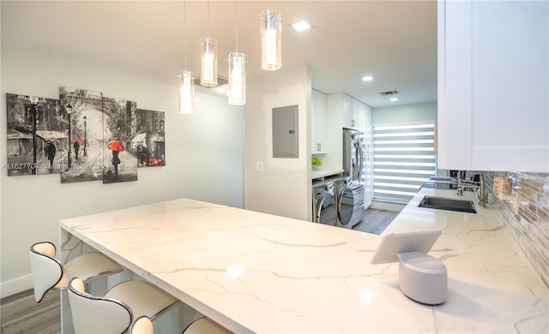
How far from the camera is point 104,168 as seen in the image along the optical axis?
9.78 ft

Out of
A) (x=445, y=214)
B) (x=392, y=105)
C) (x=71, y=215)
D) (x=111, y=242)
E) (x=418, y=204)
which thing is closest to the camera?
(x=111, y=242)

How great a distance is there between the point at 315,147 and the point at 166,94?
2.28 metres

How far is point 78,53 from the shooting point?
2.53 m

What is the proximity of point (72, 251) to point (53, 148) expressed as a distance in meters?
1.35

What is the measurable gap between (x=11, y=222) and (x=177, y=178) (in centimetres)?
173

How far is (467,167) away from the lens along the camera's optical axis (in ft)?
2.06

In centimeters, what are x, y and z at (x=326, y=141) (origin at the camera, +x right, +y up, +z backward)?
(88, 43, -440)

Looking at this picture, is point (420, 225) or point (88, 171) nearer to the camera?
point (420, 225)

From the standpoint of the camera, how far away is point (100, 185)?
2973 mm

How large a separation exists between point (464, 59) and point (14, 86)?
335 centimetres

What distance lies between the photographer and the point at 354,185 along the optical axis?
14.4 feet

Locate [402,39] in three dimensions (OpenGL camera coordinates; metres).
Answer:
(1.13, 1.13, -2.31)

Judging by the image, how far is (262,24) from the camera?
1.30m

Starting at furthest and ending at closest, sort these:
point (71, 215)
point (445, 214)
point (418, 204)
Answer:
point (71, 215)
point (418, 204)
point (445, 214)

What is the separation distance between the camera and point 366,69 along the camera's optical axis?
10.3ft

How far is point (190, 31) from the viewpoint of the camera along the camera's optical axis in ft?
6.84

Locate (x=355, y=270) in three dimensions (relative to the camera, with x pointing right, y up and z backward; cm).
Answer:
(31, -39, -99)

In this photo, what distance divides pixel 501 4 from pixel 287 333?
923 mm

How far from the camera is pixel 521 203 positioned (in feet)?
3.54

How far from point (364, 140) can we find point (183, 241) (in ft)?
15.3

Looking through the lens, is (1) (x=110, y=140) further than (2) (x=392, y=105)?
No

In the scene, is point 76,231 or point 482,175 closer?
point 76,231
